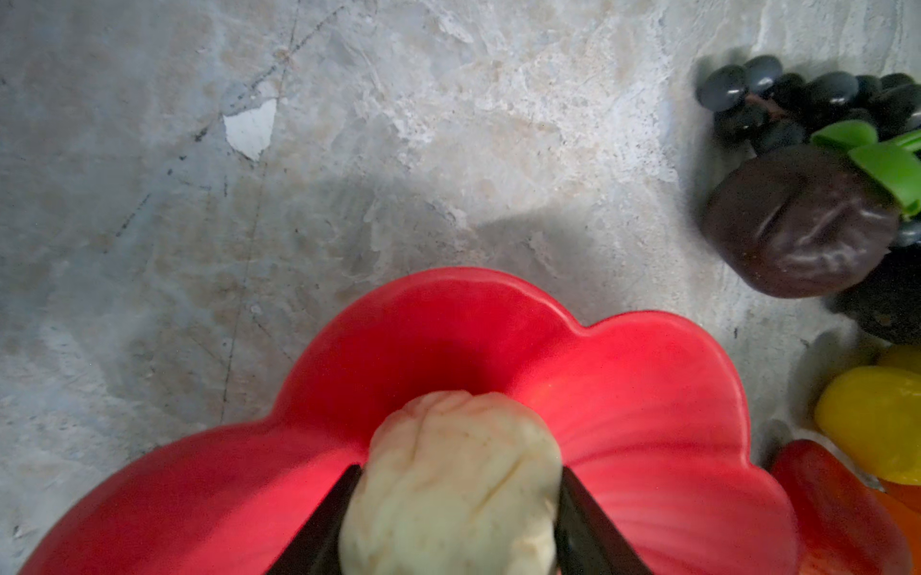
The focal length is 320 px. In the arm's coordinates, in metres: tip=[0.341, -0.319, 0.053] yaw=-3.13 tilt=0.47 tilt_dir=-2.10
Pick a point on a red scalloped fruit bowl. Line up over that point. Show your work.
Red scalloped fruit bowl: at (631, 386)
Spot straight below the gripper: (451, 482)
Gap right in the picture: about 0.075 m
Gap up in the picture: about 0.016 m
Picture right, in the arm's axes = (cos(yaw), sin(yaw)) = (cos(-3.13), sin(-3.13)) = (-1.000, -0.012)
Picture up, in the arm's axes = (-sin(yaw), cos(yaw)) = (0.012, -1.000)
Move = gap right * picture right + gap up * picture up = 0.075 * (-1.000, -0.012) + 0.016 * (0.012, -1.000) = (-0.075, -0.017) m
New position = tip + move = (0.341, -0.319) + (-0.075, -0.017) = (0.266, -0.336) m
Length of the move = sqrt((-0.075)^2 + (-0.017)^2) = 0.077 m
Lined up before the move (within 0.02 m)? 0.077 >= 0.02, so no
